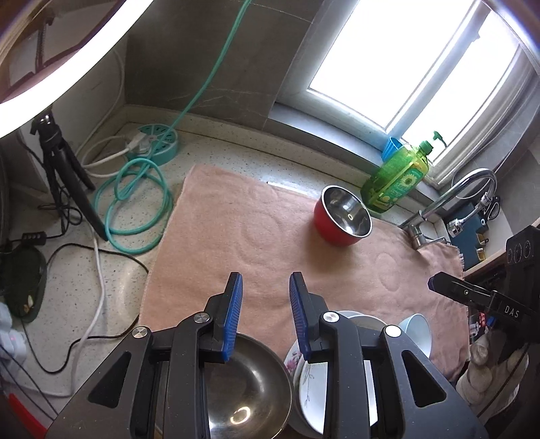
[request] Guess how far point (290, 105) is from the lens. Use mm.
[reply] Close to 490 millimeters.
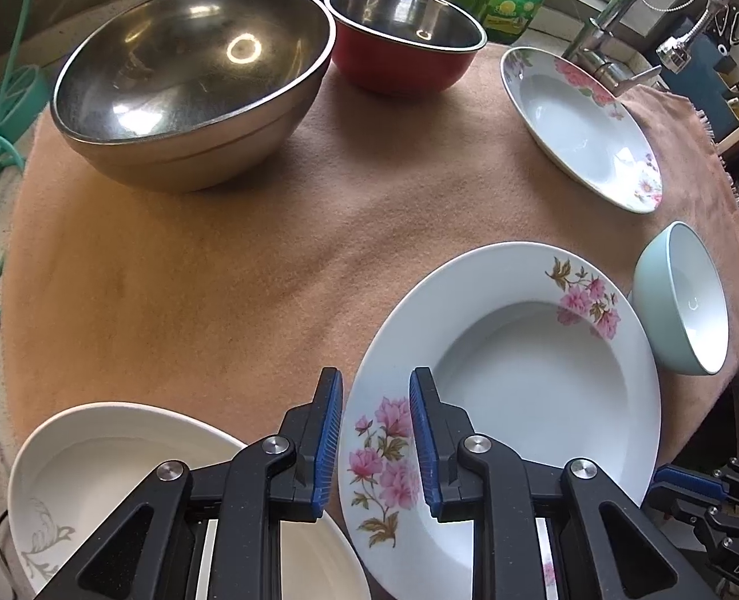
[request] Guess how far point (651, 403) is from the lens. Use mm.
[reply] Close to 163 millimeters.
